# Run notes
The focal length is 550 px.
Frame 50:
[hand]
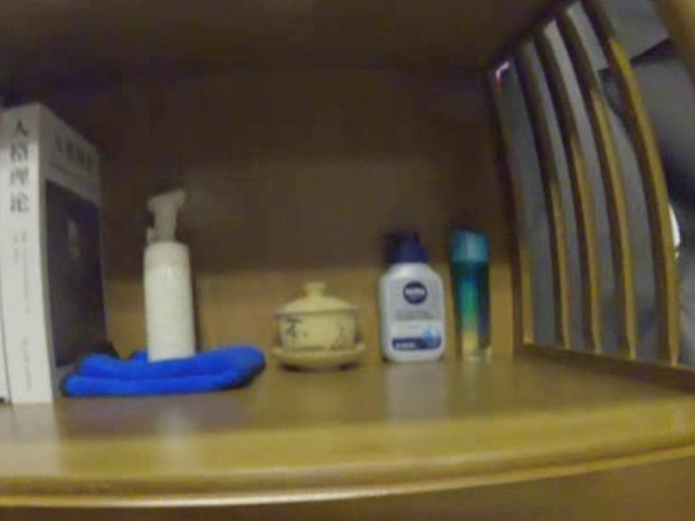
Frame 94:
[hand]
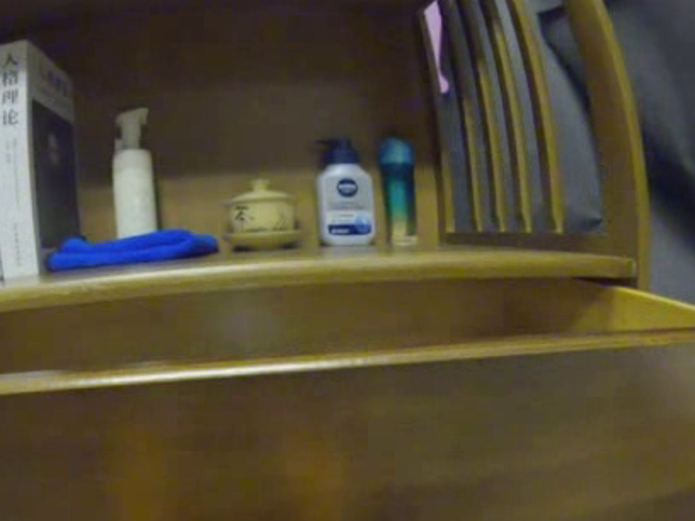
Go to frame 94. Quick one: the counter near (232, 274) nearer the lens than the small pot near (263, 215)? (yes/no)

Yes.

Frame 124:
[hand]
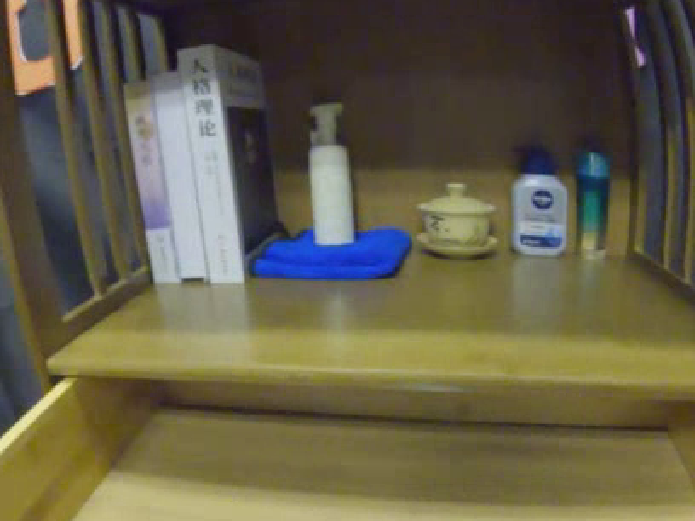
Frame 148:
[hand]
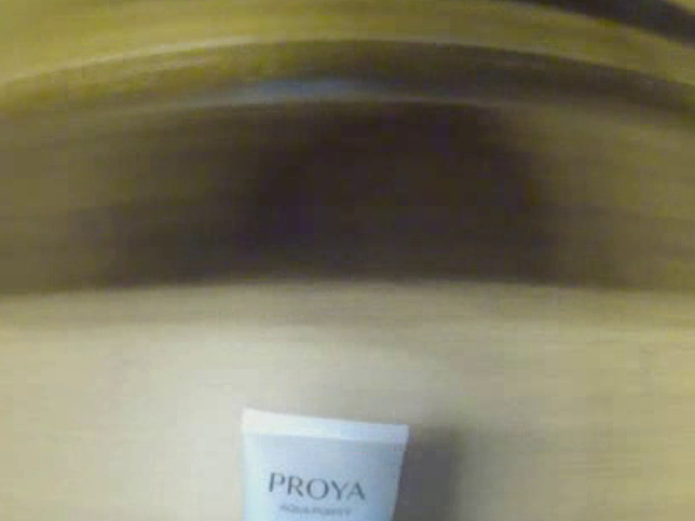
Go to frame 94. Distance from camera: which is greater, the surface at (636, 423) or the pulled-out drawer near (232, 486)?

It would be the surface at (636, 423).

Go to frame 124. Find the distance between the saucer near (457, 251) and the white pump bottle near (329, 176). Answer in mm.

Straight line: 165 millimeters.

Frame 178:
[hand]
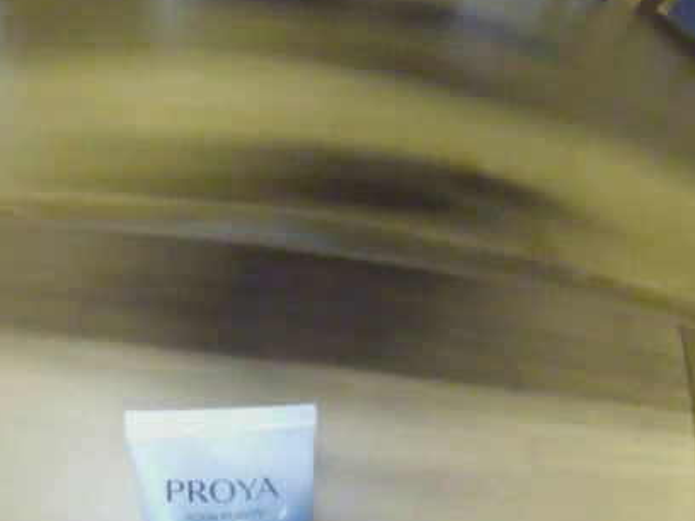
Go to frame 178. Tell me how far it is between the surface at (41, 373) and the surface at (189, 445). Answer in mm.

It's about 120 millimeters.

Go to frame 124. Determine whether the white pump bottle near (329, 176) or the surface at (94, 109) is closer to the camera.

The surface at (94, 109) is nearer.

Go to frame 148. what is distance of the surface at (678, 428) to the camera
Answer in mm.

Looks like 166 millimeters.

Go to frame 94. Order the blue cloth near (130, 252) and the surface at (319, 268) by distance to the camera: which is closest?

The closer one is the surface at (319, 268).

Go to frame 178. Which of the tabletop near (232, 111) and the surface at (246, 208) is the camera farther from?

Probably the tabletop near (232, 111).

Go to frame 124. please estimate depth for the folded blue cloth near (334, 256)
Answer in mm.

That's 546 millimeters.

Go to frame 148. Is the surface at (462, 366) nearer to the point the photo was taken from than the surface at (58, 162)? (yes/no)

Yes.

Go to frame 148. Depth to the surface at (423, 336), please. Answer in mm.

It's 175 millimeters away.

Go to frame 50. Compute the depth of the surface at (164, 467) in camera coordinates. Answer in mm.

Looks like 190 millimeters.

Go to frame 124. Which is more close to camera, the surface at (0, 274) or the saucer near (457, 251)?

The saucer near (457, 251) is closer to the camera.

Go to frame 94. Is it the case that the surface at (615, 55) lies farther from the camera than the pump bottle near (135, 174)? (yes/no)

No.

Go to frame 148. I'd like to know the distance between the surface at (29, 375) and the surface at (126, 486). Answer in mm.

It comes to 57 millimeters.

